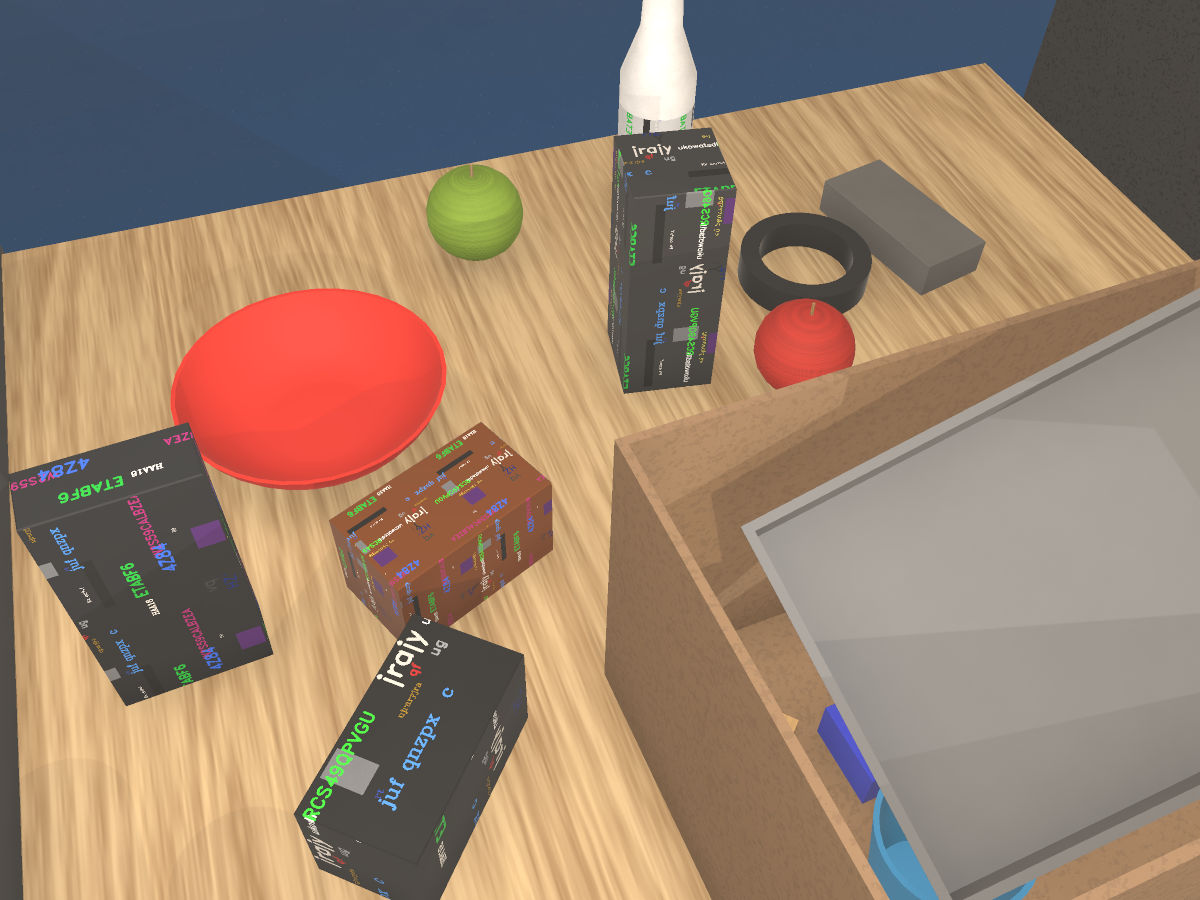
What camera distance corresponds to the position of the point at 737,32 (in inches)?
103.12

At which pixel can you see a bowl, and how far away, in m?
(310,388), 0.844 m

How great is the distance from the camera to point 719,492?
59.2 cm

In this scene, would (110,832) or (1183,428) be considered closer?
(1183,428)

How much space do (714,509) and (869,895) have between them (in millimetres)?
240

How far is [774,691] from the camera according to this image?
690mm

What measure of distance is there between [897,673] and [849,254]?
47.2cm

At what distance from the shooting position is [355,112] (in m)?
2.38

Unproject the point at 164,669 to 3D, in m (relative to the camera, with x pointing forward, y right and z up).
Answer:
(0.668, -0.256, -0.129)

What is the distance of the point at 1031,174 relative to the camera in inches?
40.93

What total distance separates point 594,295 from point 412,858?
1.645ft

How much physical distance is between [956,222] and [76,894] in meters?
0.79

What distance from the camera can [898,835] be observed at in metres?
0.62

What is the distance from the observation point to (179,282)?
923mm

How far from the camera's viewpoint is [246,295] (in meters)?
0.92

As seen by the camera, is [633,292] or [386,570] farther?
[633,292]

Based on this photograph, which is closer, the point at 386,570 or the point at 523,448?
the point at 386,570

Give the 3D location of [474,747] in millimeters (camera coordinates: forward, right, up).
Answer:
(585, -65, -153)
